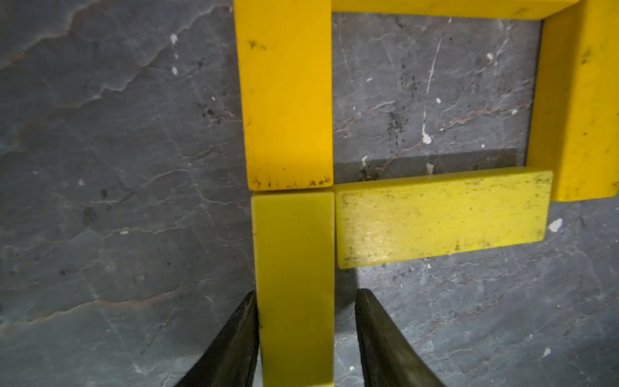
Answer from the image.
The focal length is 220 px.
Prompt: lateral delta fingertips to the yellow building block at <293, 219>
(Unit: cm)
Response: Left: 0.5 cm.

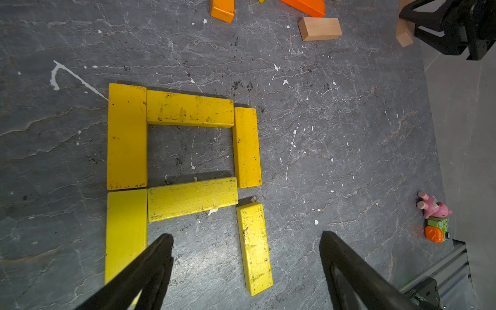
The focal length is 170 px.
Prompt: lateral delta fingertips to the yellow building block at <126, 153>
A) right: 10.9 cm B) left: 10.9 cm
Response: B

